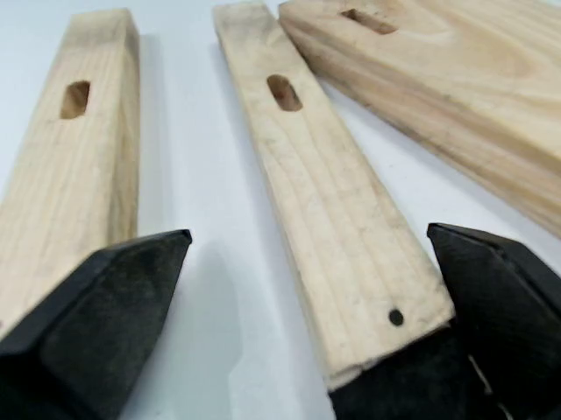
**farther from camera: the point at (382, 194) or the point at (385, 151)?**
The point at (385, 151)

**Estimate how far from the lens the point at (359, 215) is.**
~91 mm

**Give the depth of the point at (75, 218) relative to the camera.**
~91 mm

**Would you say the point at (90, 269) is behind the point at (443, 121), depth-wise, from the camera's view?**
No

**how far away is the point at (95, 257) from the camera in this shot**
~62 mm

